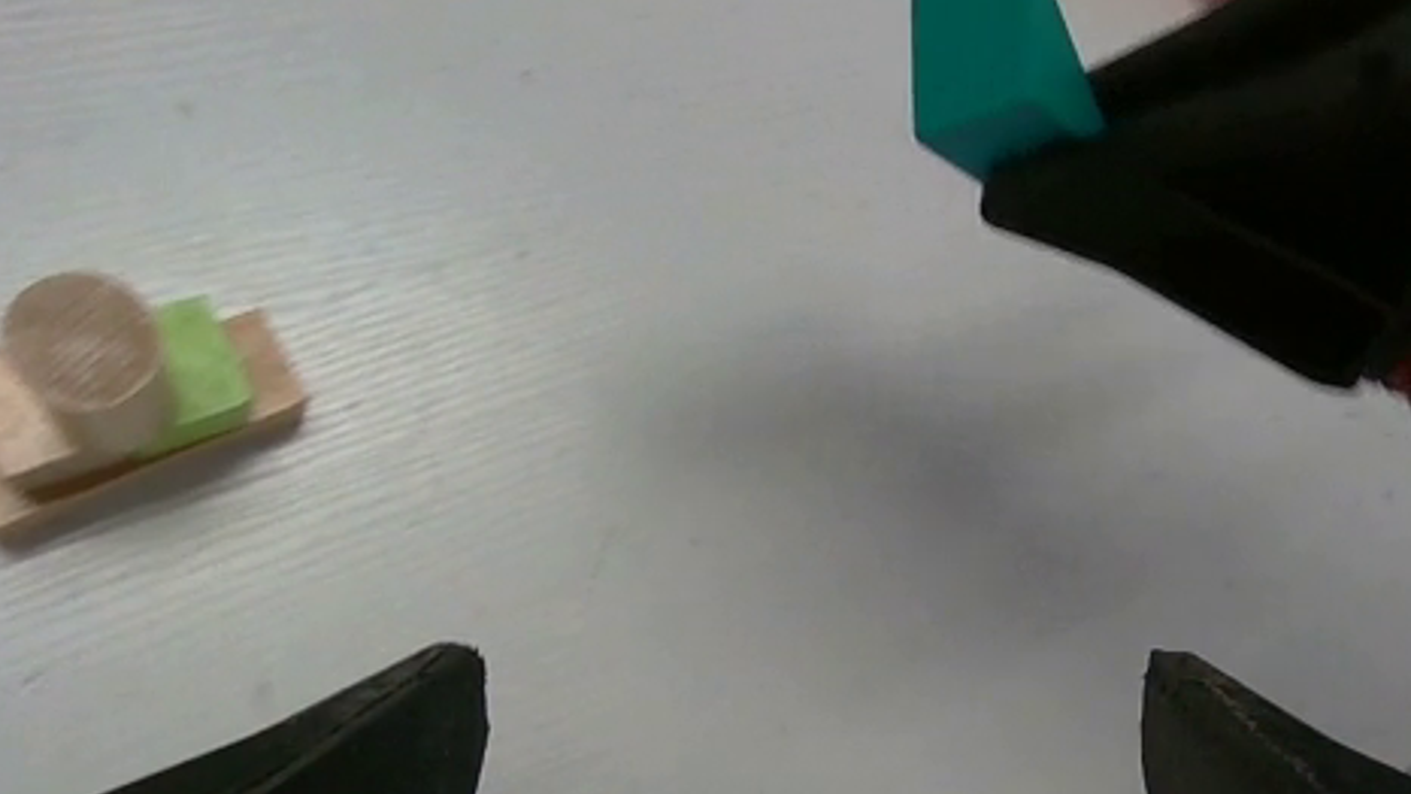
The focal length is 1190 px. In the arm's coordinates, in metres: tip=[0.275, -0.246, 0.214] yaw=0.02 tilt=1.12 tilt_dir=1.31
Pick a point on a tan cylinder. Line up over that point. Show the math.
Tan cylinder: pixel (80, 334)
Where the gripper would land: (477, 707)
Gap right in the image ≈ -0.091 m
Gap up in the image ≈ 0.061 m
Image right, in the arm's axes = (cos(yaw), sin(yaw)) = (cos(0.02), sin(0.02)) = (1.000, 0.020)
Image up, in the arm's axes = (-sin(yaw), cos(yaw)) = (-0.020, 1.000)
Move = gap right × image right + gap up × image up = -0.091 × (1.000, 0.020) + 0.061 × (-0.020, 1.000) = (-0.092, 0.059) m
New position = tip + move = (0.275, -0.246) + (-0.092, 0.059) = (0.183, -0.187) m
Length of the move = √((-0.092)² + 0.059²) = 0.109 m
Lined up before the move (within 0.02 m)? 0.109 ≥ 0.02, so no
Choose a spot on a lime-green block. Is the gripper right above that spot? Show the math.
Lime-green block: pixel (201, 362)
Where the gripper would land: (477, 707)
Gap right in the image ≈ -0.073 m
Gap up in the image ≈ 0.072 m
Image right, in the arm's axes = (cos(yaw), sin(yaw)) = (cos(0.02), sin(0.02)) = (1.000, 0.020)
Image up, in the arm's axes = (-sin(yaw), cos(yaw)) = (-0.020, 1.000)
Move = gap right × image right + gap up × image up = -0.073 × (1.000, 0.020) + 0.072 × (-0.020, 1.000) = (-0.074, 0.071) m
New position = tip + move = (0.275, -0.246) + (-0.074, 0.071) = (0.201, -0.175) m
Length of the move = √((-0.074)² + 0.071²) = 0.103 m
Lined up (within 0.02 m)? 0.103 ≥ 0.02, so no
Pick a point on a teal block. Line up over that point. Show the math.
Teal block: pixel (1003, 89)
Where the gripper would land: (477, 707)
Gap right in the image ≈ 0.050 m
Gap up in the image ≈ 0.106 m
Image right, in the arm's axes = (cos(yaw), sin(yaw)) = (cos(0.02), sin(0.02)) = (1.000, 0.020)
Image up, in the arm's axes = (-sin(yaw), cos(yaw)) = (-0.020, 1.000)
Move = gap right × image right + gap up × image up = 0.050 × (1.000, 0.020) + 0.106 × (-0.020, 1.000) = (0.048, 0.107) m
New position = tip + move = (0.275, -0.246) + (0.048, 0.107) = (0.323, -0.139) m
Length of the move = √(0.048² + 0.107²) = 0.117 m
Lined up before the move (within 0.02 m)? 0.117 ≥ 0.02, so no
